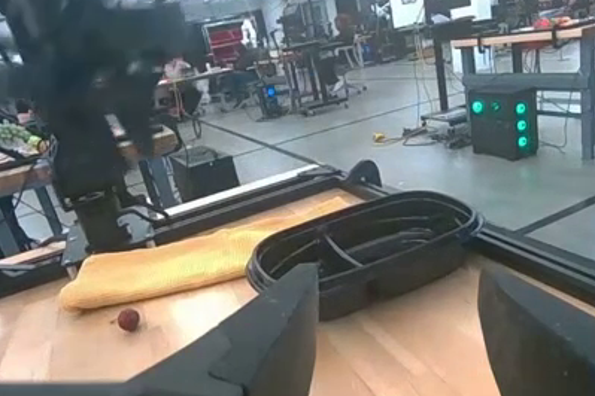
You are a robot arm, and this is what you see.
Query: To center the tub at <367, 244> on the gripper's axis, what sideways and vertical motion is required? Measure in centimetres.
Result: right 0.7 and down 16.1
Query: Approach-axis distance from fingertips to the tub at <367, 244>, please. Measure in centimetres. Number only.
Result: 40.1
